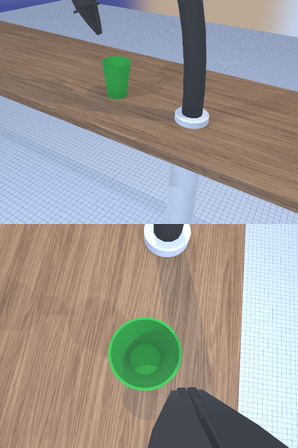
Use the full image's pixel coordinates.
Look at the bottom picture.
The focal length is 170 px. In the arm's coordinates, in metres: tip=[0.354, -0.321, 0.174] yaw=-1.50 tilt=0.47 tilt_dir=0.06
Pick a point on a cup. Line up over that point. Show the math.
Cup: at (144, 353)
Going straight down, the gripper lands at: (160, 379)
Gap right in the picture ≈ -0.026 m
Gap up in the picture ≈ 0.043 m
Picture right, in the arm's axes = (cos(yaw), sin(yaw)) = (cos(-1.50), sin(-1.50)) = (0.071, -0.997)
Picture up, in the arm's axes = (-sin(yaw), cos(yaw)) = (0.997, 0.071)
Move = gap right × picture right + gap up × picture up = -0.026 × (0.071, -0.997) + 0.043 × (0.997, 0.071) = (0.041, 0.029) m
Target = tip + move = (0.354, -0.321) + (0.041, 0.029) = (0.395, -0.292) m
Length of the move = √(0.041² + 0.029²) = 0.050 m
Lined up already (within 0.02 m)? 0.050 ≥ 0.02, so no
